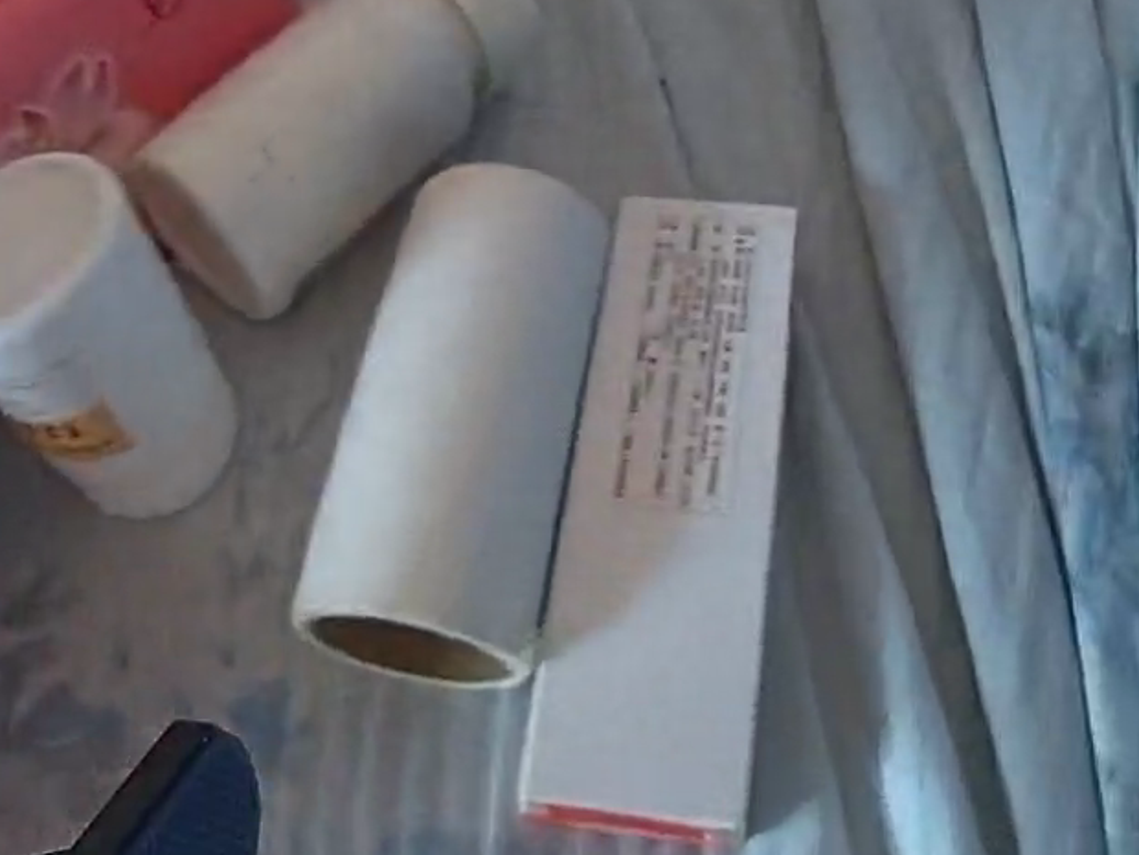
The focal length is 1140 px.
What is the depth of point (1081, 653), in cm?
21.9
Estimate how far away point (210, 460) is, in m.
0.234
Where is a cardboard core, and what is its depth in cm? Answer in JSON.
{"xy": [456, 416], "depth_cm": 21.2}
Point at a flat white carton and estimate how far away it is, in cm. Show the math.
Pixel: (667, 508)
Endpoints: (567, 506), (774, 526)
Size in the image = sqrt((774 - 567)**2 + (526 - 506)**2) = 208 px
True size ~ 4.0 cm
Depth = focal length * true size / size in the image = 1140 * 4.0 / 208 = 21.9 cm
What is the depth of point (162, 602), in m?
0.225
